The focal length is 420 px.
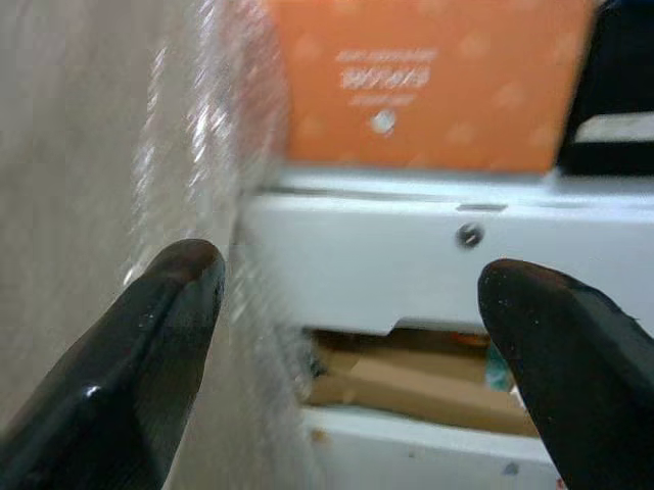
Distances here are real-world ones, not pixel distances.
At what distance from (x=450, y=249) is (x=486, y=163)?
0.077 meters

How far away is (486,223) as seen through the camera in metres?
0.337

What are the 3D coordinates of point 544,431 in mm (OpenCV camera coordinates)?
(41, 35, 78)

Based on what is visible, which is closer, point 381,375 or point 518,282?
point 518,282

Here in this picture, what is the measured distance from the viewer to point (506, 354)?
3.63 inches

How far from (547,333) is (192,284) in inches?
2.58

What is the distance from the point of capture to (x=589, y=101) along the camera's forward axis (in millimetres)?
289

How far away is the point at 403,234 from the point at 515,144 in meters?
0.111

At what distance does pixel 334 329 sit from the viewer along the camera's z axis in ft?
1.326

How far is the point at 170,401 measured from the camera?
70 millimetres

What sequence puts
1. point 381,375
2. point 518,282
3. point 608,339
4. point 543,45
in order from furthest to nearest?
1. point 381,375
2. point 543,45
3. point 518,282
4. point 608,339

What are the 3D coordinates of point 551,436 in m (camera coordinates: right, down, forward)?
(0.041, 0.035, 0.076)

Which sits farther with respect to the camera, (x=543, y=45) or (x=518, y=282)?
(x=543, y=45)

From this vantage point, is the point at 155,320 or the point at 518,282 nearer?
the point at 155,320

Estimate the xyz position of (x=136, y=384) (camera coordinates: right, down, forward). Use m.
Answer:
(-0.027, 0.020, 0.058)

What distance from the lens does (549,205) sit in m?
0.329

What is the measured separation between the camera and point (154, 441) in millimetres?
65

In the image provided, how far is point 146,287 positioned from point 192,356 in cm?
1.7

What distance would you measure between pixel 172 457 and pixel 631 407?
75 mm

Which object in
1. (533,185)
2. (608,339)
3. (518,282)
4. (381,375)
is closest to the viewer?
(608,339)

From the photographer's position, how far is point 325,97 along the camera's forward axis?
0.310 metres

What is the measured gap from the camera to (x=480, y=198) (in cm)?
33.7
